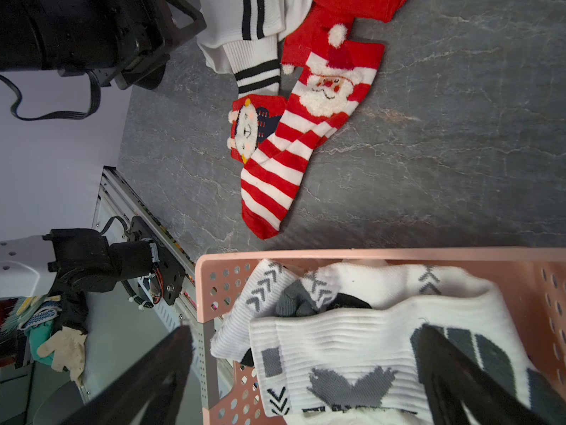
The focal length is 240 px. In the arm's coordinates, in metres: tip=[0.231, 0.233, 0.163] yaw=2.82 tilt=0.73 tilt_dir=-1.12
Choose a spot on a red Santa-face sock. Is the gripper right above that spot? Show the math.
Red Santa-face sock: at (332, 86)
Going straight down, the gripper lands at: (372, 284)
Gap right in the picture ≈ -0.052 m
Gap up in the picture ≈ 0.171 m
Picture right, in the arm's axes = (cos(yaw), sin(yaw)) = (cos(2.82), sin(2.82)) = (-0.949, 0.316)
Picture up, in the arm's axes = (-sin(yaw), cos(yaw)) = (-0.316, -0.949)
Move = gap right · picture right + gap up · picture up = -0.052 · (-0.949, 0.316) + 0.171 · (-0.316, -0.949) = (-0.005, -0.179) m
Target = tip + move = (0.231, 0.233) + (-0.005, -0.179) = (0.226, 0.054) m
Distance to move = √((-0.005)² + (-0.179)²) = 0.179 m
Lined up (within 0.02 m)? 0.179 ≥ 0.02, so no
